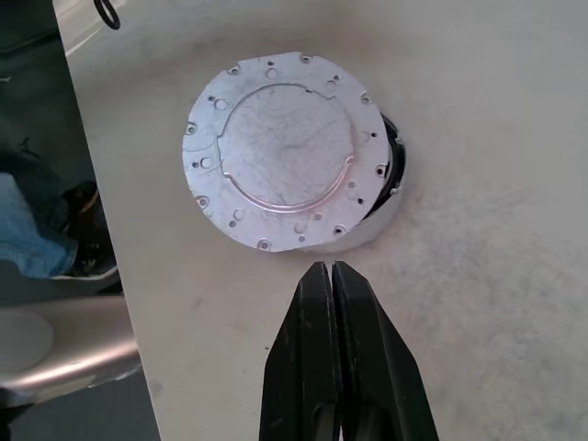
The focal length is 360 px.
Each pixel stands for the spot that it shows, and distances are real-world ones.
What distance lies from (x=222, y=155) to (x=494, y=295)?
14.3cm

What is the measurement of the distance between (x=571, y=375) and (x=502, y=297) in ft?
0.13

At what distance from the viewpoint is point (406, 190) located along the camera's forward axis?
0.20 metres

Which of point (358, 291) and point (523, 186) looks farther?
point (523, 186)

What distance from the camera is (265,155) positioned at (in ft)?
0.53

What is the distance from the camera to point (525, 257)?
17.6 centimetres

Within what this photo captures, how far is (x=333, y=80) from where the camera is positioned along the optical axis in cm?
16.9

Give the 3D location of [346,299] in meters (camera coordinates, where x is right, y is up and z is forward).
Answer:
(0.013, -0.017, 0.079)

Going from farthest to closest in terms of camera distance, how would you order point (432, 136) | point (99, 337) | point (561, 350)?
1. point (99, 337)
2. point (432, 136)
3. point (561, 350)

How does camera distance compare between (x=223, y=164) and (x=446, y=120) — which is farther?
(x=446, y=120)

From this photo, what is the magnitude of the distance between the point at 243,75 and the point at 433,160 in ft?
0.39

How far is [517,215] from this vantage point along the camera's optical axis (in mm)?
188

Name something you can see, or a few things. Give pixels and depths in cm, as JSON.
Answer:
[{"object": "lid", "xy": [280, 146], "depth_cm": 16.3}]

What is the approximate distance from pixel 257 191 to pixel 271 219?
0.01 m

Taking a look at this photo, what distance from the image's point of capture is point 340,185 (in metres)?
0.16

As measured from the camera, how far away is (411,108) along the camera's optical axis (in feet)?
0.77

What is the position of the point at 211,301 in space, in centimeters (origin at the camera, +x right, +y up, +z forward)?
(-4.0, -4.2, 18.9)

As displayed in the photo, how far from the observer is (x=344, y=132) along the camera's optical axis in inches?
6.41
